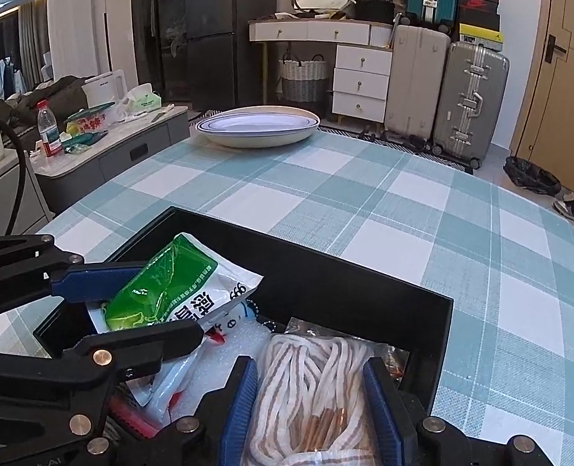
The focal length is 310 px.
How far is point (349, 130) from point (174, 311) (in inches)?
76.57

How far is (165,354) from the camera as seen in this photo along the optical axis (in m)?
0.12

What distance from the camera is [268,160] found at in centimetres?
43.5

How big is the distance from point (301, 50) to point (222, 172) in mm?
2130

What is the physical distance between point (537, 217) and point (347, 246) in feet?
1.06

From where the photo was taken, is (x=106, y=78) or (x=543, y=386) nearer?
(x=543, y=386)

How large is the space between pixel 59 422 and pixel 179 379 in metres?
0.07

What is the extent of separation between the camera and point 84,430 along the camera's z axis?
61mm

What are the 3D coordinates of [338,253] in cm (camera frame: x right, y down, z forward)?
(4.5, 1.8, 27.1)

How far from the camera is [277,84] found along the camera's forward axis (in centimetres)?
223.0

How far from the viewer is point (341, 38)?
1.62 m

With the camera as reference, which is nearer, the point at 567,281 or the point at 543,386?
the point at 543,386

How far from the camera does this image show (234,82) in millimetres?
2099

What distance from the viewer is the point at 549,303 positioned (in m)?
0.22

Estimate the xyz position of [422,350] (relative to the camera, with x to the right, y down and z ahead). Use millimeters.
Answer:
(68, 57, 137)

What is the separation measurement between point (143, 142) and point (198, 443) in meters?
1.08

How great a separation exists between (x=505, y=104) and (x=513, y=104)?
0.06m

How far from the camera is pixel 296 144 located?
48.5 cm

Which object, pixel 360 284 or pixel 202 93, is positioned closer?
pixel 360 284

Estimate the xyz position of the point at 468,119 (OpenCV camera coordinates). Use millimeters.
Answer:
(987, -691, 1457)

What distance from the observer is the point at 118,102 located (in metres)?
1.07

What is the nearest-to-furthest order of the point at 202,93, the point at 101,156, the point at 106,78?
the point at 101,156 < the point at 106,78 < the point at 202,93

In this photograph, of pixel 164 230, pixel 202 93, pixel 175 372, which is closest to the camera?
pixel 175 372
